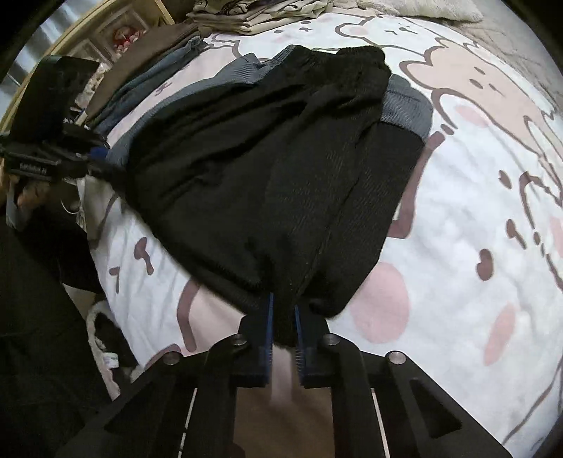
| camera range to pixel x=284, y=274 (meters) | 0.112 |
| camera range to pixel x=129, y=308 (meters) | 0.153 |
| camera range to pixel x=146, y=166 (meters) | 0.144 |
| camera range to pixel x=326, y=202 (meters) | 0.114 |
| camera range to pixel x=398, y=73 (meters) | 0.173 |
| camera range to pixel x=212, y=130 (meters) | 0.151 |
